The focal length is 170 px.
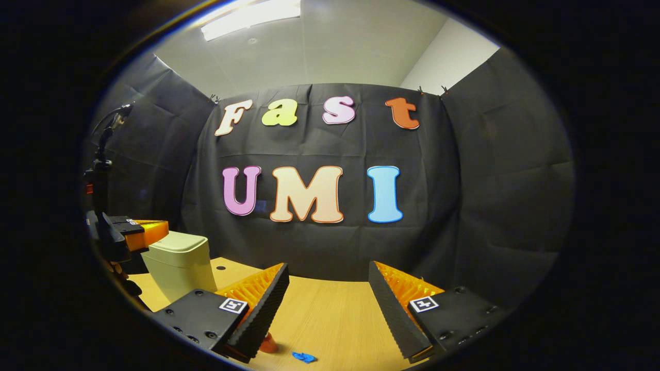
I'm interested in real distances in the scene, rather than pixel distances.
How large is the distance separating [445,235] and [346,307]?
2.028ft

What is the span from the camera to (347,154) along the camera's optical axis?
2.592 ft

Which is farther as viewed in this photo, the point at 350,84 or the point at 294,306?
the point at 350,84

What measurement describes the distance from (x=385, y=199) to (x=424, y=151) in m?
0.359

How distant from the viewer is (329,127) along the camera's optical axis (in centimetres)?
83.2

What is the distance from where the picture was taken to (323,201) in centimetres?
78.3

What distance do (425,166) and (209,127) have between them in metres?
1.527

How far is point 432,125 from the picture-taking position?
72.6cm

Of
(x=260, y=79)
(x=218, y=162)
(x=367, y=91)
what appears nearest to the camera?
(x=367, y=91)

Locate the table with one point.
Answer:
(330, 319)

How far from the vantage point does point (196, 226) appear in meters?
0.937

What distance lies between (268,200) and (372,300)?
28.21 inches

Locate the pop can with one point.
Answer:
(268, 344)

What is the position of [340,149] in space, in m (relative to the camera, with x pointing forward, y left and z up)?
(0.801, -0.073, 0.292)

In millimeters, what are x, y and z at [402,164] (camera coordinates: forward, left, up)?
(733, -365, 199)

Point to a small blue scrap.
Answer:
(304, 356)

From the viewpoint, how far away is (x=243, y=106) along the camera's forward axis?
3.196 ft

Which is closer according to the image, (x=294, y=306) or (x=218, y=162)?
(x=294, y=306)

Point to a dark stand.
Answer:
(100, 159)

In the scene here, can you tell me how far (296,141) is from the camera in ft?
2.794

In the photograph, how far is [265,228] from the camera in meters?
0.830
